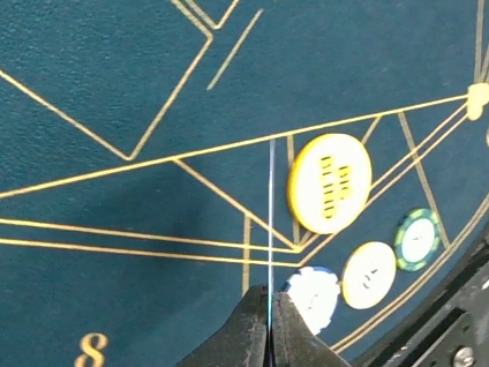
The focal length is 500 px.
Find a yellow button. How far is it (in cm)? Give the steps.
Pixel: (329, 182)
Edge pixels: (329, 133), (329, 234)
Apparent size = 234 - 133 = 101 px
True size ≈ 5.1 cm
Distance from the camera = focal length * true size / apparent size = 500 * 5.1 / 101 = 25.2 cm
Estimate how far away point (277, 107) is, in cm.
22.5
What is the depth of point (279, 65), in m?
0.219
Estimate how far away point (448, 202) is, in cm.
32.1
